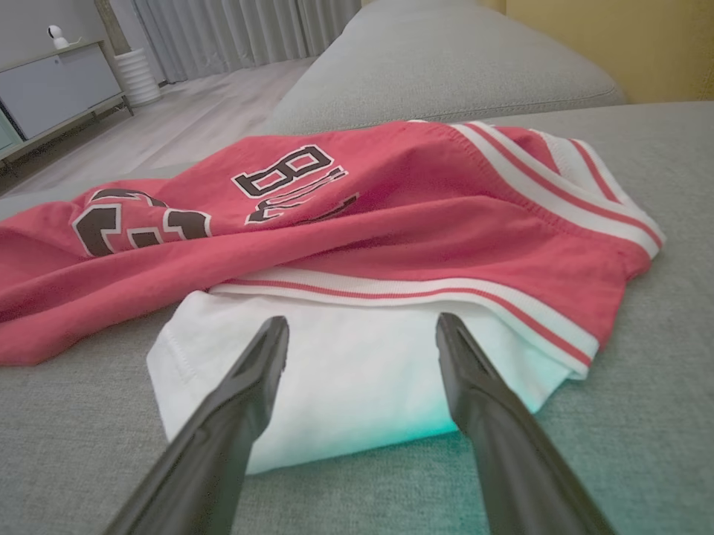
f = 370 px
From where the picture was taken, the spot at (529, 467) is about 0.06 m away.
The extra depth of the spot at (330, 305) over the spot at (462, 360) is 0.07 m.
The segment joining the spot at (700, 183) and the spot at (529, 467) has a length of 0.23 m.
Of the spot at (74, 461) and the spot at (700, 183), the camera is closer to the spot at (74, 461).
The distance between the camera and the spot at (280, 172) comes out to 0.25 m.
From the viewpoint of this photo, the spot at (163, 242) is 0.19 m away.
